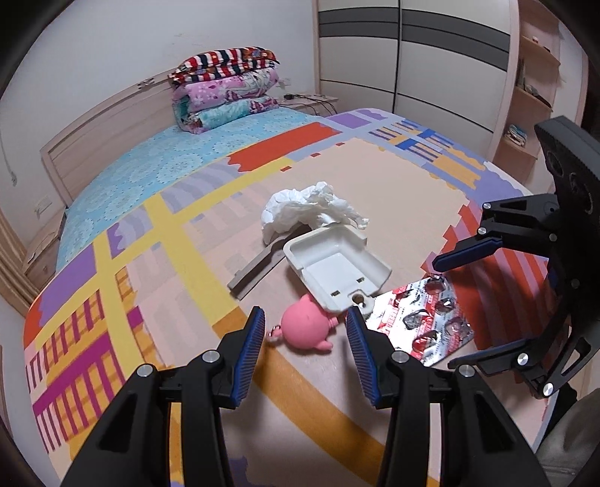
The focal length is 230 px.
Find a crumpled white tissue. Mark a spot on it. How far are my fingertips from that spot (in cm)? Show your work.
Where the fingertips would meet: pixel (305, 316), depth ≈ 13.1 cm
Crumpled white tissue: pixel (308, 206), depth ≈ 16.6 cm
Forward = object depth - fingertip depth = 16.6 - 13.1 = 3.5 cm
Right of the fingertips ≈ 0.2 cm
Down from the fingertips ≈ -7.1 cm
Total distance = sqrt(forward^2 + right^2 + down^2) = sqrt(3.5^2 + 0.2^2 + (-7.1)^2) = 7.9 cm
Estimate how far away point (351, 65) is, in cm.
146.0
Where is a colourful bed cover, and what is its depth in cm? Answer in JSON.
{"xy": [394, 187], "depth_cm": 24.0}
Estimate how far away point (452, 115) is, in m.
1.158
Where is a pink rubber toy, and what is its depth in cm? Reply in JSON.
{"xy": [306, 332], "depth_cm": 12.7}
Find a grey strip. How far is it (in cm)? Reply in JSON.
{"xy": [255, 270], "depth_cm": 16.7}
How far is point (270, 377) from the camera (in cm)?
12.8
